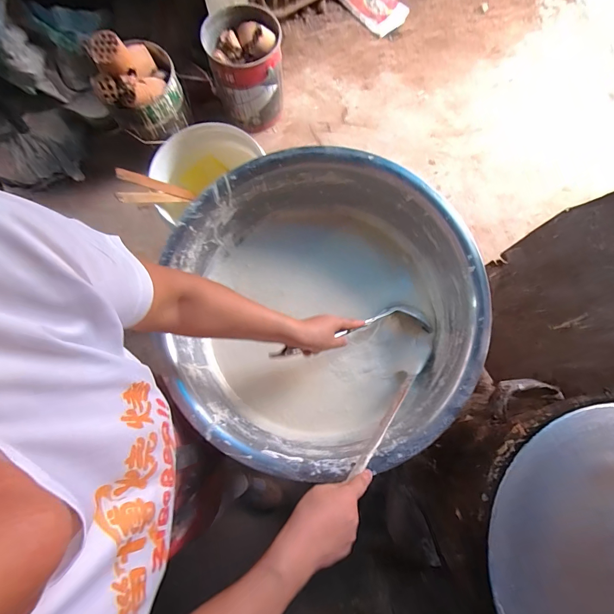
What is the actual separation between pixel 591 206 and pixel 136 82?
1.481 metres

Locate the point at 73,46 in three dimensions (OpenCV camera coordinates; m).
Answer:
(-1.156, -1.285, 1.725)

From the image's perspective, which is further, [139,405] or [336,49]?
[336,49]

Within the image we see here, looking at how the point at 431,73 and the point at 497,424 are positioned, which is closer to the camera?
the point at 497,424

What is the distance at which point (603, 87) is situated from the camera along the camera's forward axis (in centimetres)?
167.4

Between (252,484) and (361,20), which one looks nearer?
(252,484)

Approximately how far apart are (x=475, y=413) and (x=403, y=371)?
0.490 ft

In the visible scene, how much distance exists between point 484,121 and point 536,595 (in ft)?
5.916

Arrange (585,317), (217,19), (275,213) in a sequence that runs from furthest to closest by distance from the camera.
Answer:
(217,19), (585,317), (275,213)

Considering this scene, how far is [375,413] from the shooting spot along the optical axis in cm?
64.5

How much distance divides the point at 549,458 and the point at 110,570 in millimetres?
484

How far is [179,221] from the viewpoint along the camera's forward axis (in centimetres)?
60.8

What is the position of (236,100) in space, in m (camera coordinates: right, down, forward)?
(-0.316, -0.918, 1.547)

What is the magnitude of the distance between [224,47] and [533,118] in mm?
1437

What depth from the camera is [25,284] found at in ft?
0.660

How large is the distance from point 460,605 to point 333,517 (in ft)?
1.607

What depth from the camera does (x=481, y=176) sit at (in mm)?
1555

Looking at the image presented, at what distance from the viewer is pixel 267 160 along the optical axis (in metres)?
0.623

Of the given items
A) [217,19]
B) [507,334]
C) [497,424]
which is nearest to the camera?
[497,424]

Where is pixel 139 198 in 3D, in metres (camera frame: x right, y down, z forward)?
(-0.363, -0.236, 0.751)

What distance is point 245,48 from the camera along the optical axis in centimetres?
146.9

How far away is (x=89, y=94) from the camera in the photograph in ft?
6.055

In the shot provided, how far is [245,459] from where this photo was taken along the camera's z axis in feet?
1.760
